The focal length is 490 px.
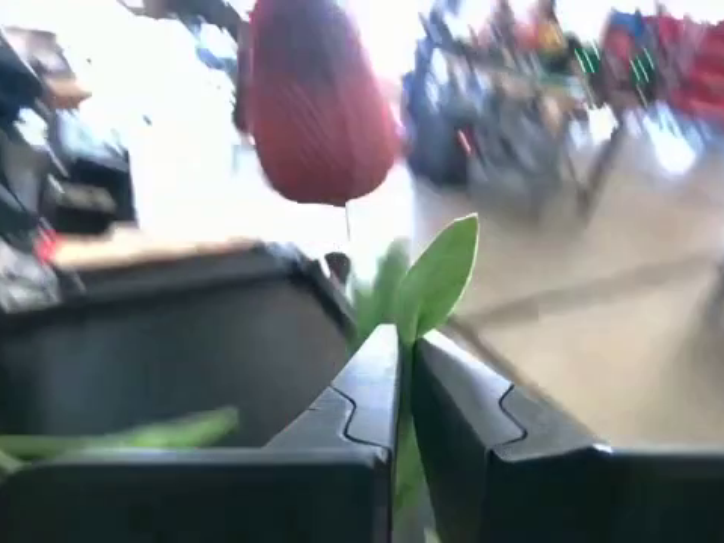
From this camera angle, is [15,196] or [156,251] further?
[156,251]

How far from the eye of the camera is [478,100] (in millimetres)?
3523

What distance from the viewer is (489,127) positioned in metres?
3.443

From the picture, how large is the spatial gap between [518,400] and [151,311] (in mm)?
540

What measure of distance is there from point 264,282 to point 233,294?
0.048m

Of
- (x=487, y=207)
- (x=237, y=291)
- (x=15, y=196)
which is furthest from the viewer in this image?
(x=487, y=207)

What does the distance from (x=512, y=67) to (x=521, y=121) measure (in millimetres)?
417

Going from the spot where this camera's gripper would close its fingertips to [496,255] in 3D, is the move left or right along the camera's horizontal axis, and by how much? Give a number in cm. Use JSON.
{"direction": "right", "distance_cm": 75.5}

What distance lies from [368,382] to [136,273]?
56.4 cm

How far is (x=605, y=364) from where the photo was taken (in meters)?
2.010

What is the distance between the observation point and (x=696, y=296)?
8.742ft

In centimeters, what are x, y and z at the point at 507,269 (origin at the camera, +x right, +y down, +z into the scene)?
(78.7, -1.3, 263.8)

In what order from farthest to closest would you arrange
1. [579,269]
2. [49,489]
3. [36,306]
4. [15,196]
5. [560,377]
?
[579,269]
[560,377]
[36,306]
[15,196]
[49,489]

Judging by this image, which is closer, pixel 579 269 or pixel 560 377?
pixel 560 377

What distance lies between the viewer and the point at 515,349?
2.015m

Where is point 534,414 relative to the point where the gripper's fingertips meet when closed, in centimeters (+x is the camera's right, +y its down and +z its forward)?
(1.2, 0.2, -4.3)

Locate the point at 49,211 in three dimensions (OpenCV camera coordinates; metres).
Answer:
(-0.212, -0.040, 0.331)

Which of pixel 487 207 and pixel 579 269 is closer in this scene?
pixel 579 269

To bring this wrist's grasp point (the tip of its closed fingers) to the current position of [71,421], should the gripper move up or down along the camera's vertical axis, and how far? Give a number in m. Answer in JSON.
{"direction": "down", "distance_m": 0.106}

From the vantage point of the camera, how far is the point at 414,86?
3807 mm

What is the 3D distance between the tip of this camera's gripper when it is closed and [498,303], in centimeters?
229.3

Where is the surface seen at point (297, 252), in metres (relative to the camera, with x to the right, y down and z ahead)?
(-0.086, -0.026, 0.663)

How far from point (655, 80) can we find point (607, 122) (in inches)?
16.97

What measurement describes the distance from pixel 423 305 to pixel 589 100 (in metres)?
3.338

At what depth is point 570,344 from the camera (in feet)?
6.907

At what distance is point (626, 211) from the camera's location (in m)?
3.733

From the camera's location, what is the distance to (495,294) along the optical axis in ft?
7.795
